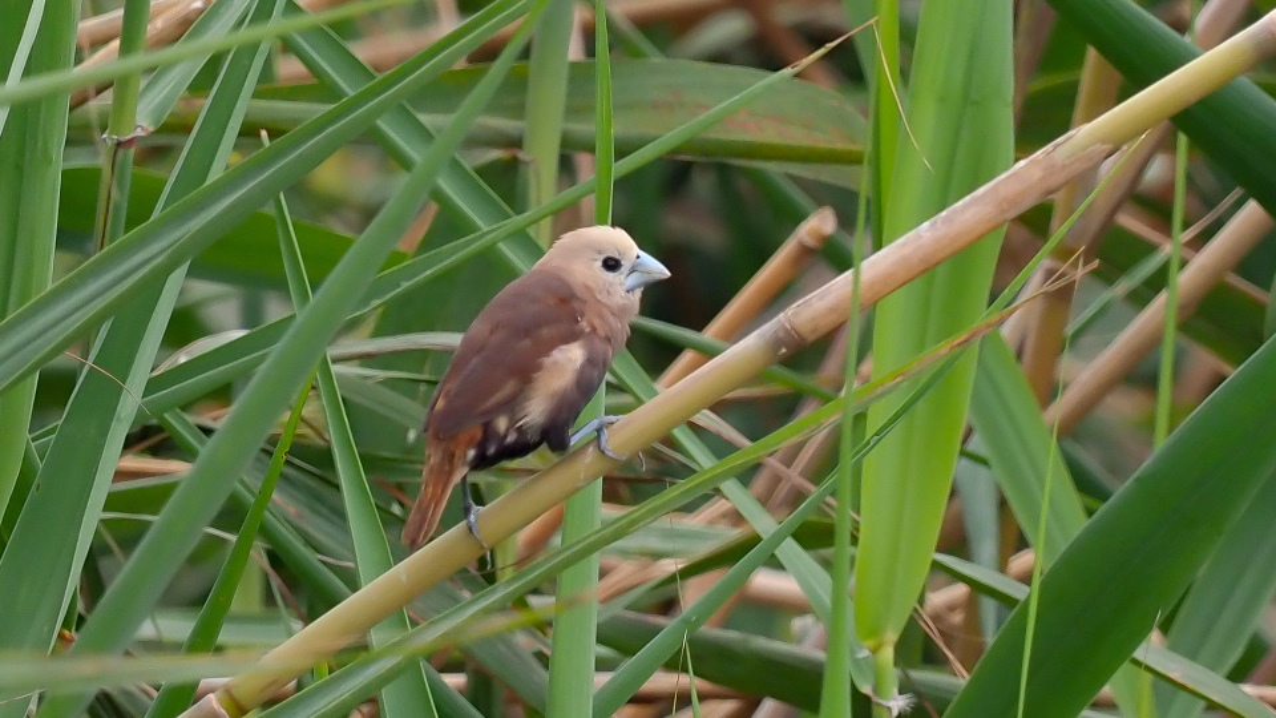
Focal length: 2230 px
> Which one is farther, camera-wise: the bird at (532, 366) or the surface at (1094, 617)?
the bird at (532, 366)
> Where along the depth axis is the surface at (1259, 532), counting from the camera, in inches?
approximately 21.5 inches
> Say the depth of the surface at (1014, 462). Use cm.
approximately 53.2 centimeters
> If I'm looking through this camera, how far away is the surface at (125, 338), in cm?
approximately 49.3 centimeters
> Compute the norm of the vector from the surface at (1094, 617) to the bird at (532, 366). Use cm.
approximately 17.9 centimeters
